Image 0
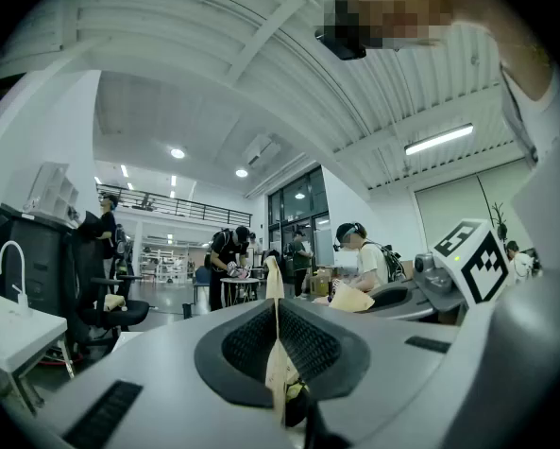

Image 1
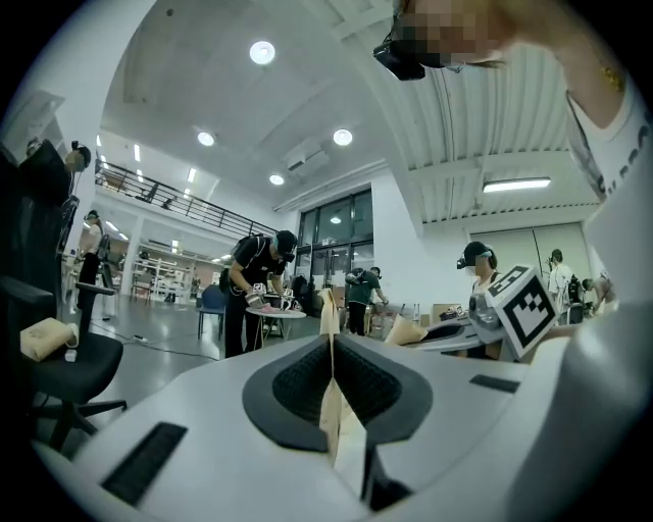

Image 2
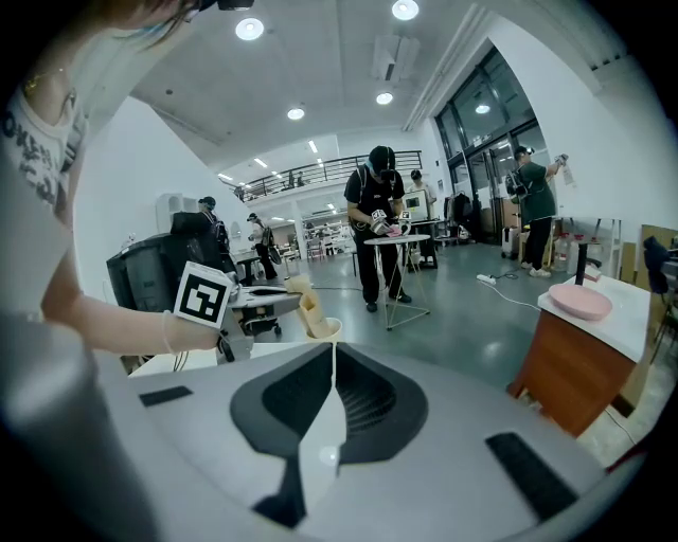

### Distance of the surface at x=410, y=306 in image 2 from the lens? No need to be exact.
Its depth is about 1.4 meters.

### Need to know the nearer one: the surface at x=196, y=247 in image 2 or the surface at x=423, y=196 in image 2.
The surface at x=196, y=247 in image 2 is nearer.

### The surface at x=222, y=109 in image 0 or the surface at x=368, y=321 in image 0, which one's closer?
The nearer one is the surface at x=368, y=321 in image 0.

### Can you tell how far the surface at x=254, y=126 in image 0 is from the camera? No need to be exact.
Estimated at 4.6 meters.

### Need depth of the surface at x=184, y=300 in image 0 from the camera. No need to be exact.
Its depth is about 2.6 meters.

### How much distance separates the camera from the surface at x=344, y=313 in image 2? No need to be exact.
I'd say 1.5 meters.

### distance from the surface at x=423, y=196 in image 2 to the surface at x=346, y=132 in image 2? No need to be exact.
I get 5.5 meters.

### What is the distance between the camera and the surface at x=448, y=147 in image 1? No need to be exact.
Its depth is about 1.3 meters.

